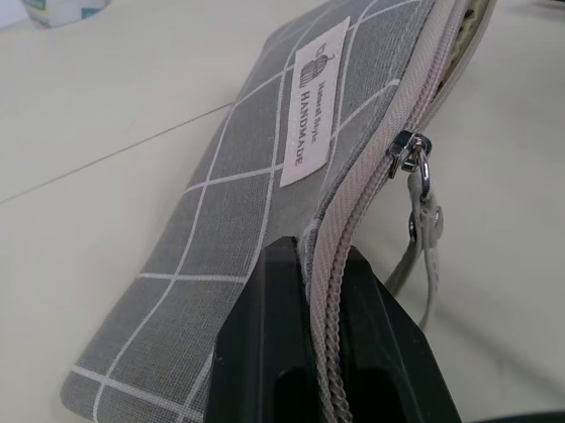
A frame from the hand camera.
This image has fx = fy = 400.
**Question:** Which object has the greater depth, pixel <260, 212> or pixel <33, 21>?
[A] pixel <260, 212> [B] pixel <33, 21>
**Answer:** B

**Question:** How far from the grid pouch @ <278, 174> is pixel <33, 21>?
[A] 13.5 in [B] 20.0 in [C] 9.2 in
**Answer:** B

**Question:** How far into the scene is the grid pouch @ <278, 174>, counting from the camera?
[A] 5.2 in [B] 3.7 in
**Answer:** A

